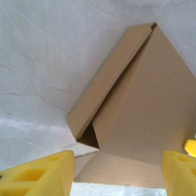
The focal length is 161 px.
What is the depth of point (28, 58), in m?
0.15
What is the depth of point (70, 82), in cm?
18.6
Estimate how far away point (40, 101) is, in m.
0.18
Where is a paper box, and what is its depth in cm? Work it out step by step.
Position in the image: (148, 102)
Endpoints: (97, 183), (176, 50)
Size in the image = √((176 - 97)² + (183 - 50)²) = 155 px
Actual size ≈ 17.8 cm
Distance = focal length · actual size / size in the image = 161 · 17.8 / 155 = 18.5 cm
